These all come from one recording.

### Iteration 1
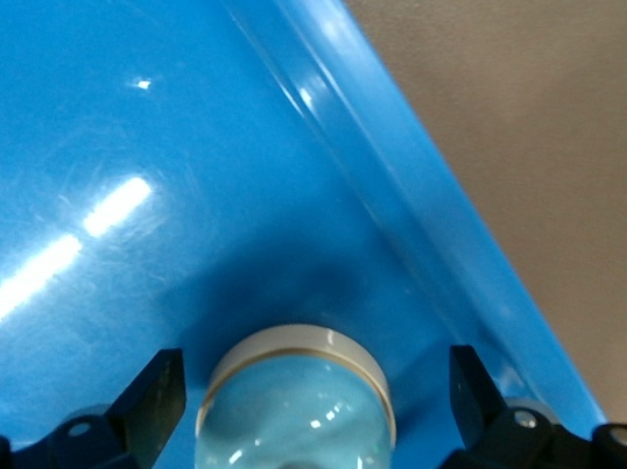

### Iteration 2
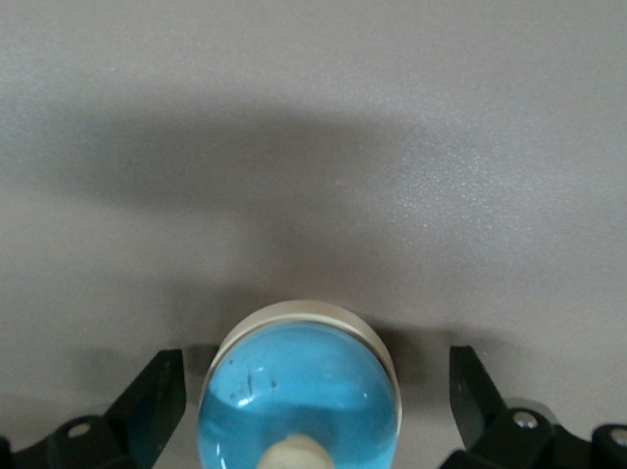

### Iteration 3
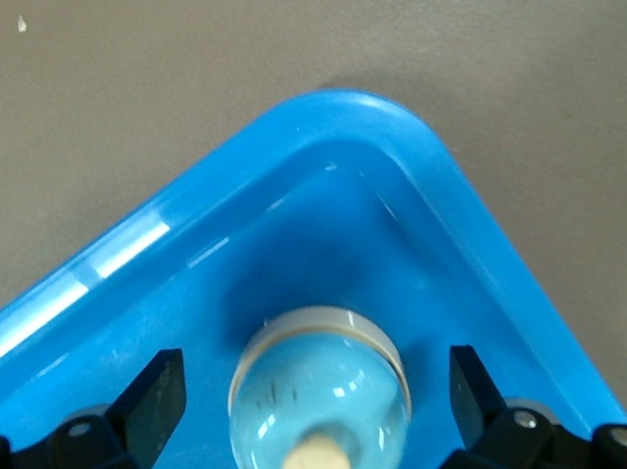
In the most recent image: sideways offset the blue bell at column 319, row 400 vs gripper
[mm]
That's 3 mm to the right.
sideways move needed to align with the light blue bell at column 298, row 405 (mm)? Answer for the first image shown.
Maybe 3 mm to the left.
